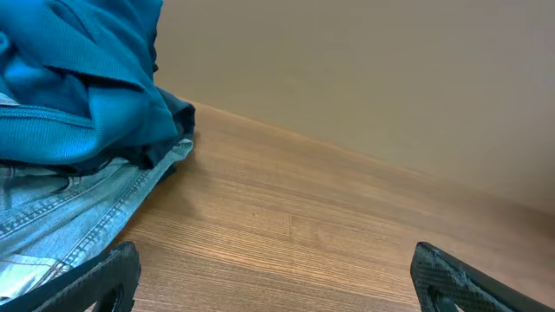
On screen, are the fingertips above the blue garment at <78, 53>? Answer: no
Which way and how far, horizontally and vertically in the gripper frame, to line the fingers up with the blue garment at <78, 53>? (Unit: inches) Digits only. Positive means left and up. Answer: (5.6, 2.0)
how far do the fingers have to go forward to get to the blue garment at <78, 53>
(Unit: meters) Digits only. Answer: 0.142
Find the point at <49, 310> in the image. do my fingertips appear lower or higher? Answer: higher
